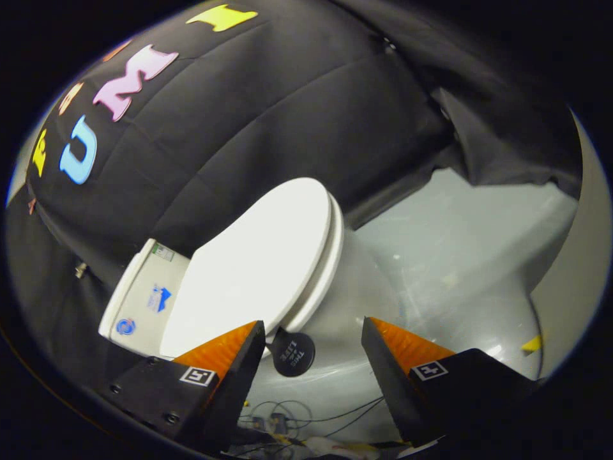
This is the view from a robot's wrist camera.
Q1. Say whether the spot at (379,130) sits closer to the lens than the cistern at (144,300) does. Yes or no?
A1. no

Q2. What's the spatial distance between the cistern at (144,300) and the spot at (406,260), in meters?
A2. about 0.700 meters

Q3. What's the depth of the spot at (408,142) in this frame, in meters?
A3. about 0.668 meters

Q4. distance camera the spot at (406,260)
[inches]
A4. about 21.1 inches

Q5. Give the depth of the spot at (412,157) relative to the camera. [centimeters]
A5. about 70.9 centimeters

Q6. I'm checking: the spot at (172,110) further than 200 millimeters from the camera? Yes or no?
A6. yes

